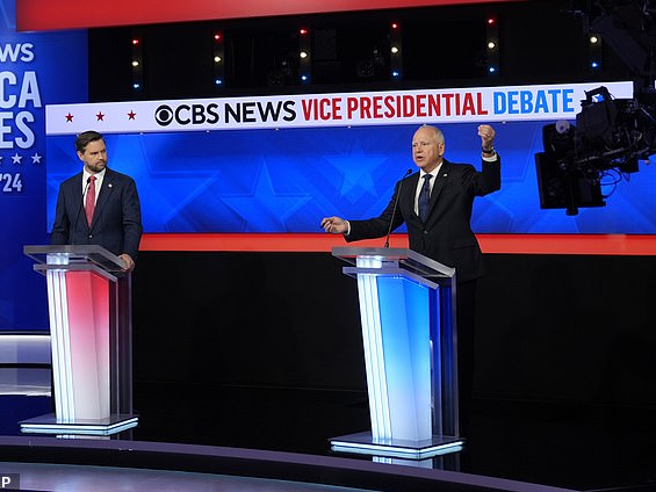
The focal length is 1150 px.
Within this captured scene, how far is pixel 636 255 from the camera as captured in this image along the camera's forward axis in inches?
237

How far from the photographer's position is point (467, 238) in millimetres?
5268

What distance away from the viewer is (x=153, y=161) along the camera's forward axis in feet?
24.0

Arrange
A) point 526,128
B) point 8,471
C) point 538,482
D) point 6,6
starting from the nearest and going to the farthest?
point 538,482
point 8,471
point 526,128
point 6,6

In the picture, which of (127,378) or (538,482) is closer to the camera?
(538,482)

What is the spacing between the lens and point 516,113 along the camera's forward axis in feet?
21.4

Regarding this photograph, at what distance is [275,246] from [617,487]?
333cm

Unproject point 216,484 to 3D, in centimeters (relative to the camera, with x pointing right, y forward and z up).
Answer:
(-46, 475, -98)

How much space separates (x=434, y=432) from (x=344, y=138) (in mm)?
2568

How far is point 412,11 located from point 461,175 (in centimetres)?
194

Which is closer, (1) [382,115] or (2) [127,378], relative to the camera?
(2) [127,378]

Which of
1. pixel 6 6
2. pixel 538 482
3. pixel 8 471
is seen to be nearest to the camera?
pixel 538 482

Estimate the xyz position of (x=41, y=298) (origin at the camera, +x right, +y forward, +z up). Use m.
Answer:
(-1.95, 7.86, -0.36)

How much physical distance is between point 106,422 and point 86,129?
259 centimetres

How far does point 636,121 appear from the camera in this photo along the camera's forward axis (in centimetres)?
517

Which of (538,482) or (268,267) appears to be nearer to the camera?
(538,482)

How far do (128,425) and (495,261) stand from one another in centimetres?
222

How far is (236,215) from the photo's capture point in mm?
7193

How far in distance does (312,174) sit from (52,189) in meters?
1.72

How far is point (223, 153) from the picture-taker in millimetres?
7218

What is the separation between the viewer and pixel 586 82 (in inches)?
251

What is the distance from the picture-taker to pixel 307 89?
695cm

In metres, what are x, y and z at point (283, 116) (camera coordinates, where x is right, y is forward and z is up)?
(-0.27, 6.96, 0.78)
